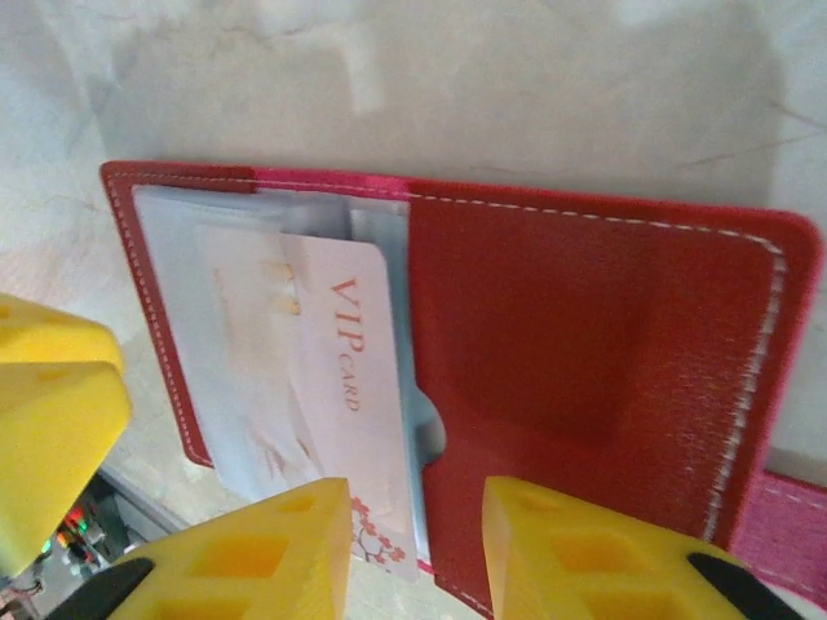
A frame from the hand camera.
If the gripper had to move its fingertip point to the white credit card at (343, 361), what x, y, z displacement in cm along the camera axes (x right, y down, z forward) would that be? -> [-1.4, -2.5, 1.0]
